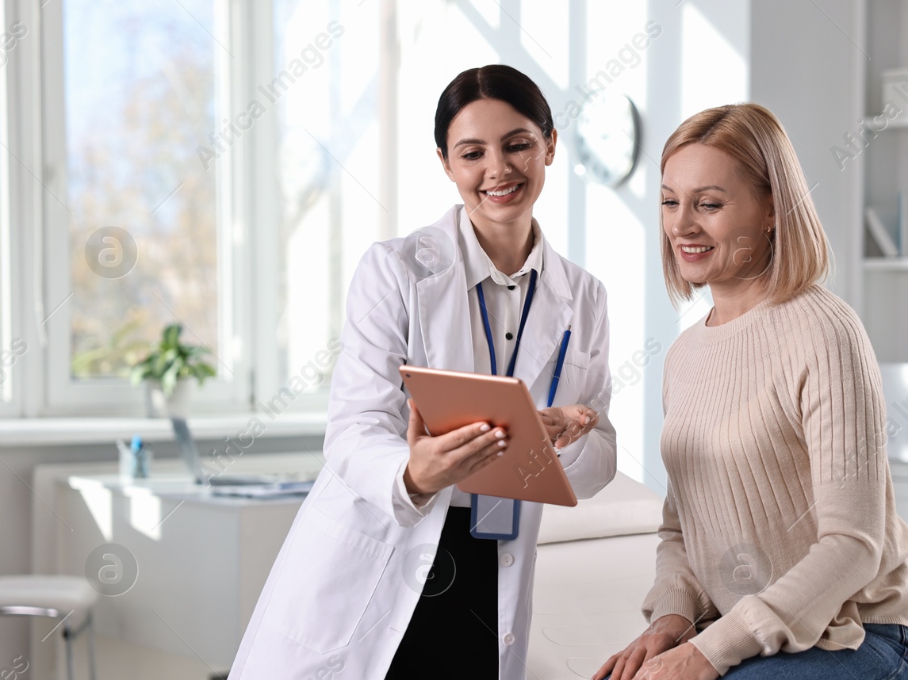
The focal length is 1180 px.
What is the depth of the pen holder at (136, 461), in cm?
354.5
